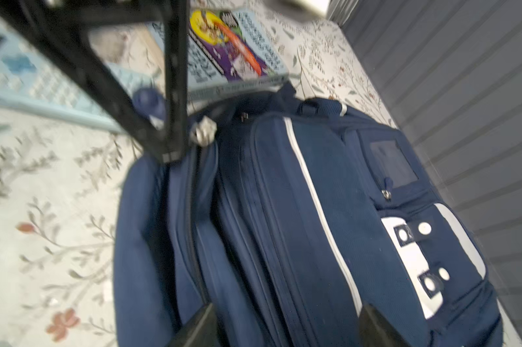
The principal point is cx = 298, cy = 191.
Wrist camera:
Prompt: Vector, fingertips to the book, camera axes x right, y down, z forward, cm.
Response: (-8.5, -23.5, 24.4)

